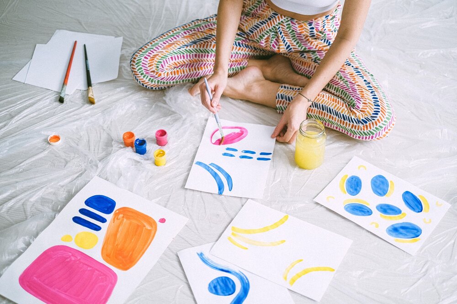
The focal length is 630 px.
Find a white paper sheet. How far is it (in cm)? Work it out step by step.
Pixel: (283, 248)
Edge pixels: (225, 231), (337, 266)
Span in the image = √((337 - 225)² + (266 - 231)²) = 117 px
Actual span ≈ 27.7 cm
Depth = focal length × actual span / span in the image = 630 × 27.7 / 117 = 149.2 cm
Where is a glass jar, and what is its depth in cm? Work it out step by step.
Pixel: (310, 144)
Edge pixels: (307, 169), (313, 119)
Span in the image = √((313 - 307)² + (169 - 119)²) = 50 px
Actual span ≈ 13.0 cm
Depth = focal length × actual span / span in the image = 630 × 13.0 / 50 = 163.8 cm
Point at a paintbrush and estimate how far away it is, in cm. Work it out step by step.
Pixel: (216, 113)
Edge pixels: (205, 77), (221, 144)
Span in the image = √((221 - 205)² + (144 - 77)²) = 69 px
Actual span ≈ 18.4 cm
Depth = focal length × actual span / span in the image = 630 × 18.4 / 69 = 168.0 cm
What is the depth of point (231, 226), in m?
1.54
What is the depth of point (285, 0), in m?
1.72
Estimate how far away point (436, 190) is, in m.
1.61
